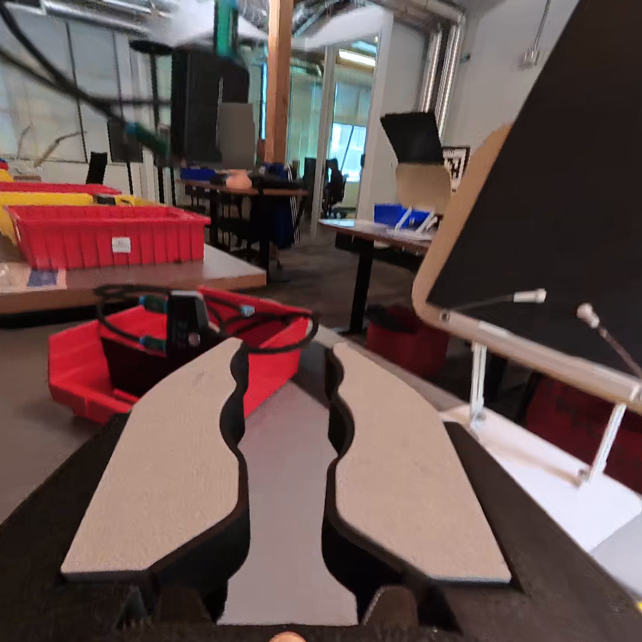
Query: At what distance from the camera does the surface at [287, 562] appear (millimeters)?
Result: 322mm
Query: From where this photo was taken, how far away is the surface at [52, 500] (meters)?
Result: 0.066m
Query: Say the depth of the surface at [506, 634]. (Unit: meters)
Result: 0.053m
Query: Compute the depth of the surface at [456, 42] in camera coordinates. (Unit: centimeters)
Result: 493.2cm
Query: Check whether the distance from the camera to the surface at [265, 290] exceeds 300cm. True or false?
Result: True
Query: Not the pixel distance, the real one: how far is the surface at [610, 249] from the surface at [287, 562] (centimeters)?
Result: 39.1cm
